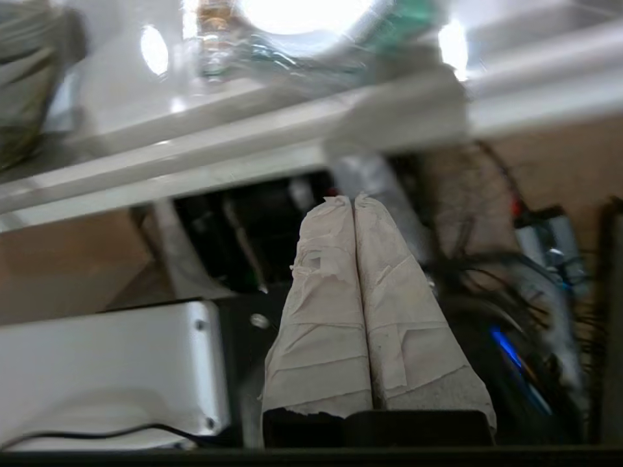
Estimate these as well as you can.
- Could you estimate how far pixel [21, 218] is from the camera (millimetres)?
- 397 millimetres
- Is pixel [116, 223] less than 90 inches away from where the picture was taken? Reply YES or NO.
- YES
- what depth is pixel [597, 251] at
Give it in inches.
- 34.1 inches
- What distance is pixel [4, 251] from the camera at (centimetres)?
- 134.0 centimetres
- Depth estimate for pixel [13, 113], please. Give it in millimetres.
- 498 millimetres
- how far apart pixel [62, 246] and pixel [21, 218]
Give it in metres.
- 0.991 metres
